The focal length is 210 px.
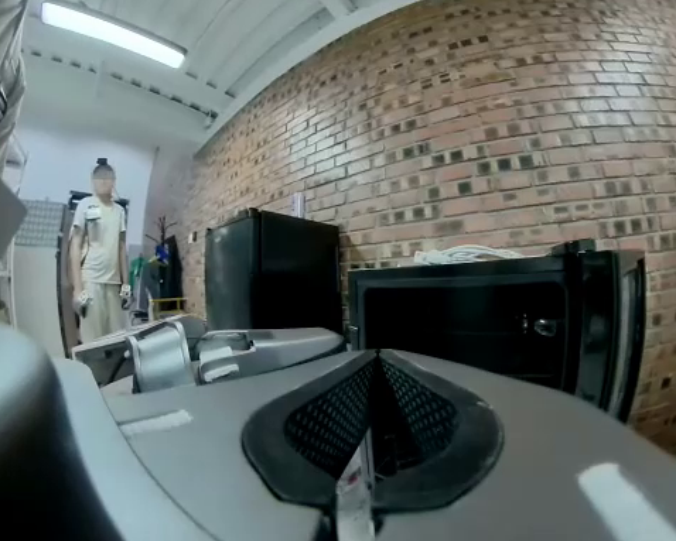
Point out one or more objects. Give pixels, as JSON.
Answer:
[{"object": "open fridge", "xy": [488, 314]}]

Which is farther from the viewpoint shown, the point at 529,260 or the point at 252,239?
the point at 252,239

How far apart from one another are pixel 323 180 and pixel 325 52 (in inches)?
36.38

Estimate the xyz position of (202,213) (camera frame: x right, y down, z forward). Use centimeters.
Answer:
(-136.0, -52.8, 196.6)

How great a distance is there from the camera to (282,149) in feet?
3.79

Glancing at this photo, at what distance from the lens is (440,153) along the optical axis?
0.61m

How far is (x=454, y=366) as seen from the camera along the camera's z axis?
0.09 m

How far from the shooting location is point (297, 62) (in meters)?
1.13

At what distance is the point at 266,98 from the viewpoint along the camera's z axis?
1.33m

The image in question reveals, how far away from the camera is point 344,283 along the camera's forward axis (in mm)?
886

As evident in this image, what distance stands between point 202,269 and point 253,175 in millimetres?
1113

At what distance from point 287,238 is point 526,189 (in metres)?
0.76

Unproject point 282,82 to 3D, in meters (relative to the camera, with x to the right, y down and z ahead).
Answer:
(-0.464, -1.337, 1.220)

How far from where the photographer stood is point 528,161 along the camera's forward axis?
442 millimetres

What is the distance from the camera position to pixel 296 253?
0.70 meters

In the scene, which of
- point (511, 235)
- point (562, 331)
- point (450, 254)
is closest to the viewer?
point (562, 331)

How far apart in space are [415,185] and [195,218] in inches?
91.53

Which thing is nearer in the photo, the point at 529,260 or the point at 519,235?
the point at 529,260
